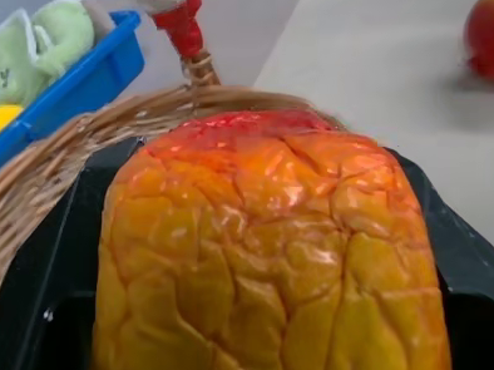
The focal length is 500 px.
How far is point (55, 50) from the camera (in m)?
0.454
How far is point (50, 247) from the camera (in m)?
0.067
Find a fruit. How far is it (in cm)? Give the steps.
Location: (267, 270)
Edges: (99, 263), (433, 261)
Span in pixels = √((433 - 99)² + (263 - 261)²) = 334 px
Real span ≈ 4.1 cm
Distance = focal length × real span / span in pixels = 500 × 4.1 / 334 = 6.1 cm
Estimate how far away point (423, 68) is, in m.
0.382
